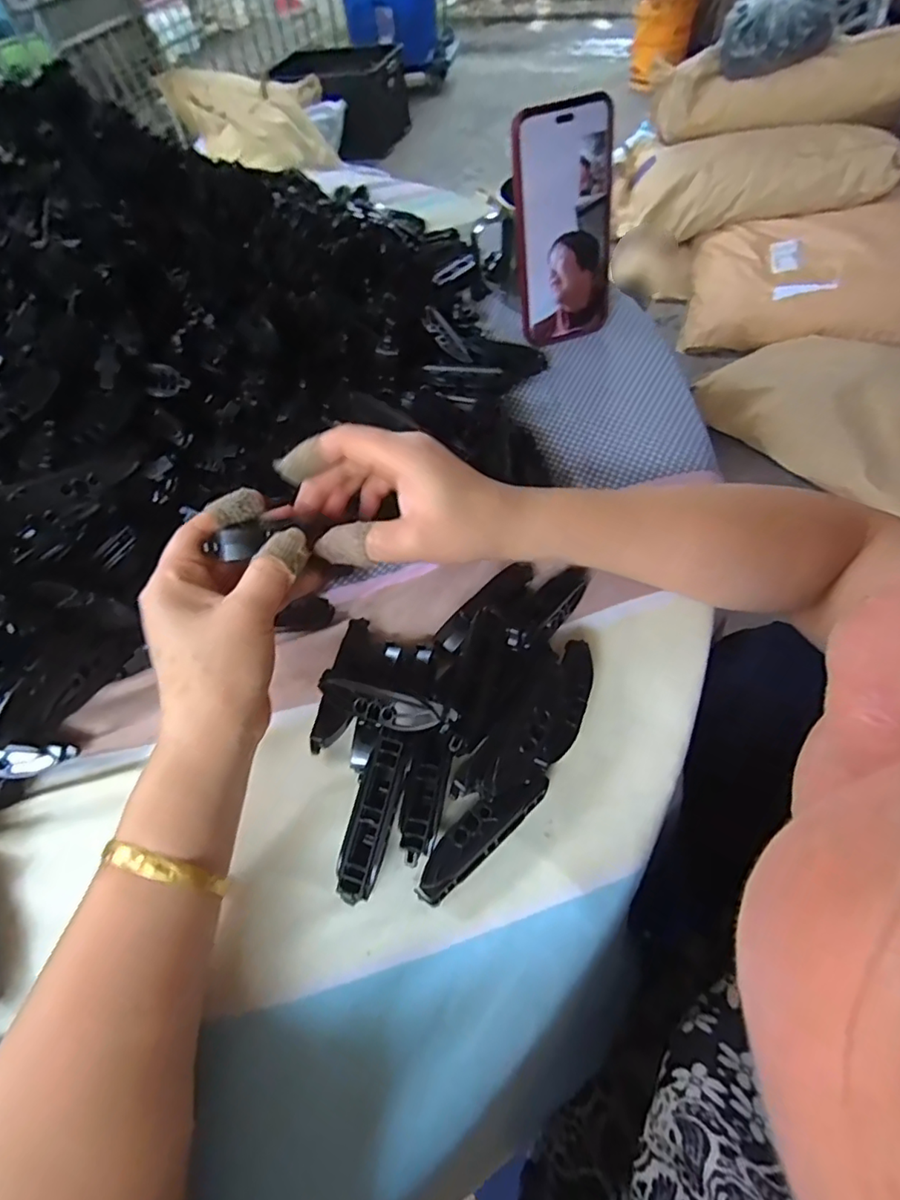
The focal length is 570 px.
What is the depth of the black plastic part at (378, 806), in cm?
28.1
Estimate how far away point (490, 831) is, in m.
0.27
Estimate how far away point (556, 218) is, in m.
0.44
